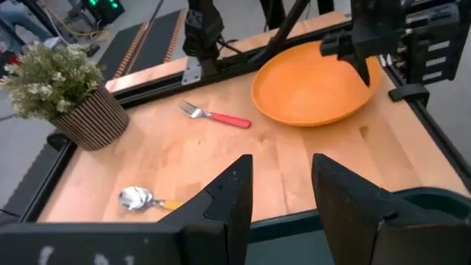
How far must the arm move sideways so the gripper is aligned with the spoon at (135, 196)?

222 mm left

